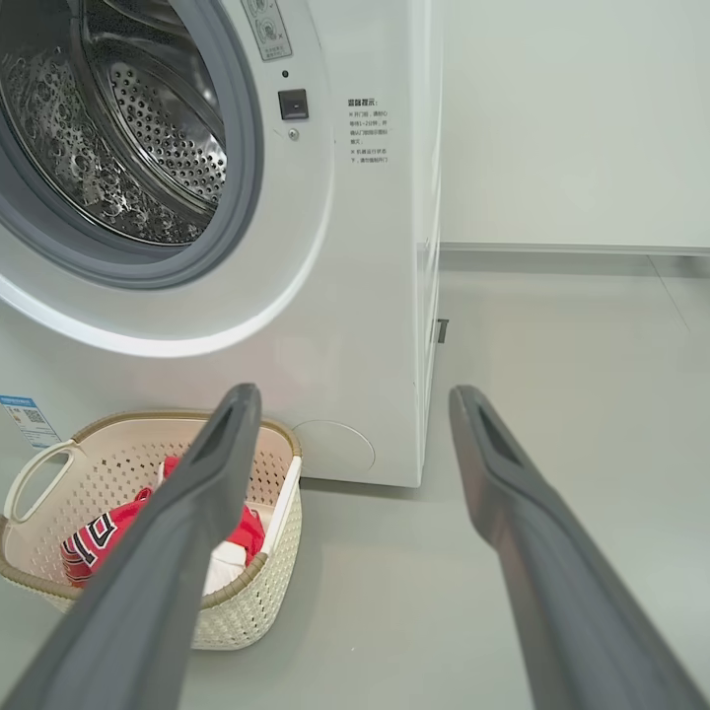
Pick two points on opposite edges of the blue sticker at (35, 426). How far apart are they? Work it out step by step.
Actual span ≈ 8.2 cm
Endpoints: (12, 395), (49, 445)
Apparent span = sqrt((49 - 12)^2 + (445 - 395)^2) = 62 px
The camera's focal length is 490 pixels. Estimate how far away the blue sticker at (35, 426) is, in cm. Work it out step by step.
Distance = focal length * actual span / apparent span = 490 * 8.2 / 62 = 64.8 cm
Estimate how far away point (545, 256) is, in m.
1.003
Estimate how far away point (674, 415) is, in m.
0.626
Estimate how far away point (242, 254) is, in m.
0.421
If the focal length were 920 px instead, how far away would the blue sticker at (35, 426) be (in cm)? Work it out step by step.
Distance = focal length * actual span / apparent span = 920 * 8.2 / 62 = 121.7 cm
